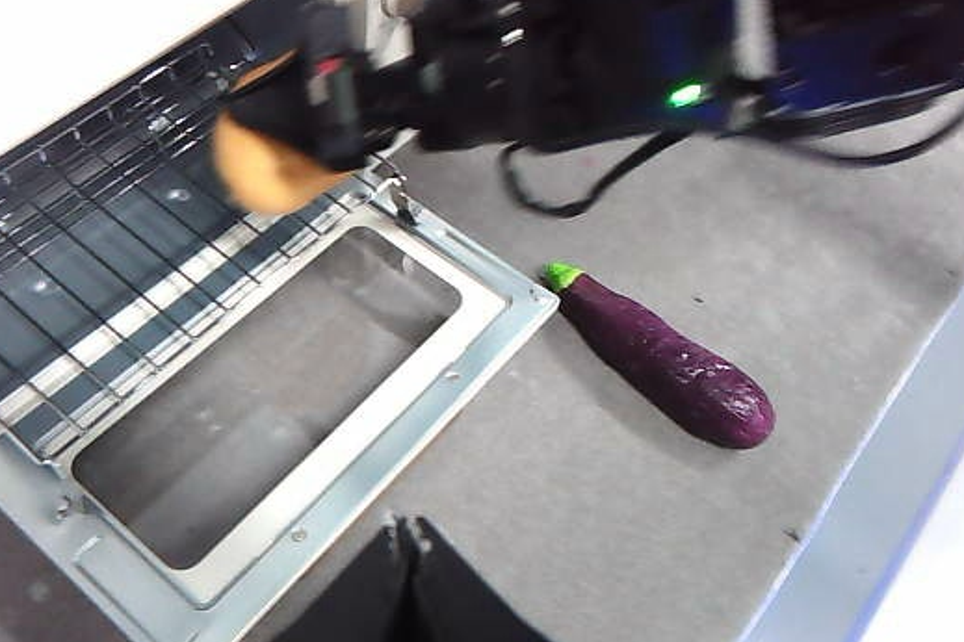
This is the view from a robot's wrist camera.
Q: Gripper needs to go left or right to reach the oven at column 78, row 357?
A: Left
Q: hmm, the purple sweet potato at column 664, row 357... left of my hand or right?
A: Right
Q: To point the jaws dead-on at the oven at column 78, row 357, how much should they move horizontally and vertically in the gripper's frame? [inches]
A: Left 7.0 inches, down 3.1 inches
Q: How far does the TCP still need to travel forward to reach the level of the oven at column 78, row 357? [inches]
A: 12.7 inches
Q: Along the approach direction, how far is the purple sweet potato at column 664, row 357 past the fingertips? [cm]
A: 35.9 centimetres
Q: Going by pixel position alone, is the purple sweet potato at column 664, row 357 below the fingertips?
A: No
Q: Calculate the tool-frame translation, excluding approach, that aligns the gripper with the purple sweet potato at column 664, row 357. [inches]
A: Right 5.8 inches, down 3.6 inches
